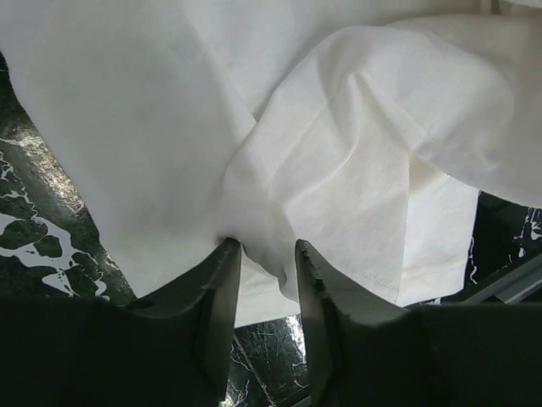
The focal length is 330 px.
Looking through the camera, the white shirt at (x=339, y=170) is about 6.2 inches away.
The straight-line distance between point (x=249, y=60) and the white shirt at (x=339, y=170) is 2.5 inches.
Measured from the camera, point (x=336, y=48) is 5.3 inches away.
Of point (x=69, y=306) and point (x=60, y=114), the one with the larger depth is point (x=60, y=114).
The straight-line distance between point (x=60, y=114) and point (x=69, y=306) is 4.3 inches.
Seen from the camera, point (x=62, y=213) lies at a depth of 5.2 inches.
